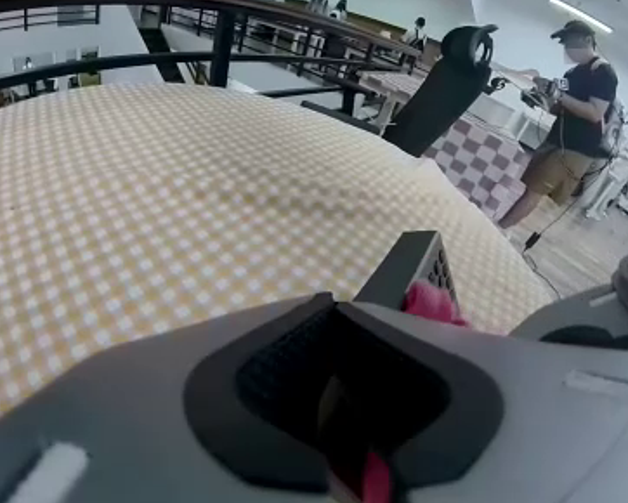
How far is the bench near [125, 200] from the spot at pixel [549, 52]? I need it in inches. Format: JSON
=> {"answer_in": 301.7}
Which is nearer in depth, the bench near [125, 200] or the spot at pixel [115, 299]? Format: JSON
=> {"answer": "spot at pixel [115, 299]"}
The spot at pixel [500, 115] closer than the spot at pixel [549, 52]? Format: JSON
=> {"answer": true}
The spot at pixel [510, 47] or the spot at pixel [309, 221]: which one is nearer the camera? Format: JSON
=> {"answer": "spot at pixel [309, 221]"}
